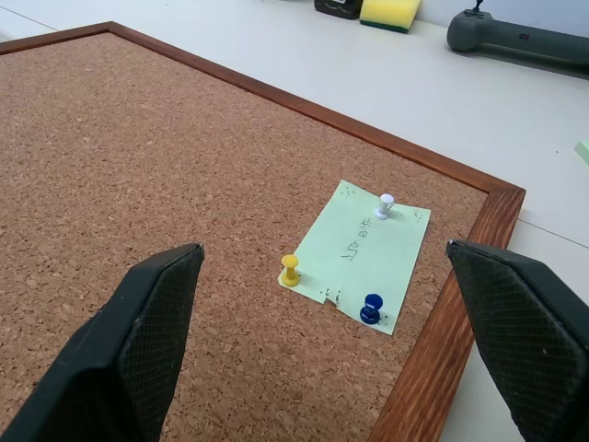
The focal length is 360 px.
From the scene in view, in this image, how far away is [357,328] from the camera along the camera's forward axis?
5.42 inches

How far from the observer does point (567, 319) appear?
0.061 metres

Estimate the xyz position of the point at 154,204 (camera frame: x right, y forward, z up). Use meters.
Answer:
(-0.066, 0.175, 0.008)

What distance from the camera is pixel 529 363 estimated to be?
68mm

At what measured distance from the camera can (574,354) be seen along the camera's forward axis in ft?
0.197

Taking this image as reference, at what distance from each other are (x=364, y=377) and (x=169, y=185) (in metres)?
0.129

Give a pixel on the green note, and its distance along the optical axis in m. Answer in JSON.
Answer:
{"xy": [363, 253], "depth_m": 0.165}

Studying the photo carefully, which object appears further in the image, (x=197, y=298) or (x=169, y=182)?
(x=169, y=182)

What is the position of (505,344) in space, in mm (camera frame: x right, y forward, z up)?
(45, 75, -26)

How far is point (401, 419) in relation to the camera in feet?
0.371

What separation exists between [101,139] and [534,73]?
45.8cm

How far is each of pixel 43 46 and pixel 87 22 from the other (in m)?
0.102

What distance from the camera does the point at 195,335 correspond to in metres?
0.129

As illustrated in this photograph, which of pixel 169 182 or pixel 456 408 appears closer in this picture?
pixel 456 408

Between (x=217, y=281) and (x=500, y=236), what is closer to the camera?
(x=217, y=281)

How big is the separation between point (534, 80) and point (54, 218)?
1.535ft

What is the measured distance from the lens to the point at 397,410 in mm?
115

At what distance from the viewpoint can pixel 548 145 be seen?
0.289m
